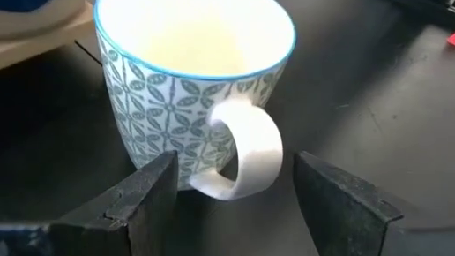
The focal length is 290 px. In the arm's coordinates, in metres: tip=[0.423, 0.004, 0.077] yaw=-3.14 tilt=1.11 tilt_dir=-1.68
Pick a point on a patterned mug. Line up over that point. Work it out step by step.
Patterned mug: pixel (193, 114)
Where the gripper would land: (237, 162)
Offset right in the picture ≈ -0.019 m
Offset up in the picture ≈ 0.013 m
Picture right, in the arm's axes = (cos(yaw), sin(yaw)) = (cos(-3.14), sin(-3.14)) = (-1.000, -0.002)
Picture up, in the arm's axes = (-sin(yaw), cos(yaw)) = (0.002, -1.000)
Move = offset right * picture right + offset up * picture up = -0.019 * (-1.000, -0.002) + 0.013 * (0.002, -1.000) = (0.019, -0.013) m
Goal = tip + move = (0.423, 0.004) + (0.019, -0.013) = (0.442, -0.009) m
Distance to move = sqrt(0.019^2 + (-0.013)^2) = 0.023 m
Already lined up (within 0.02 m)? 0.023 >= 0.02, so no
